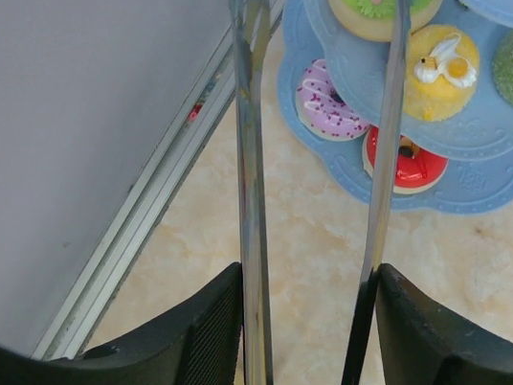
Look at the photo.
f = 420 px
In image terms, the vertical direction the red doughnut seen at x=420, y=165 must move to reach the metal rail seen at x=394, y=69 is up.
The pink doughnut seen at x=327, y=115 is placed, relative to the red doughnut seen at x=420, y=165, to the left in this shot.
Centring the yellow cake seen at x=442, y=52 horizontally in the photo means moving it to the left.
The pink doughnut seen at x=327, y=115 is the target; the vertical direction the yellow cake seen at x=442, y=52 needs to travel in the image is down.
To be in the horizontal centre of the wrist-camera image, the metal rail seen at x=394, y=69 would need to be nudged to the left.
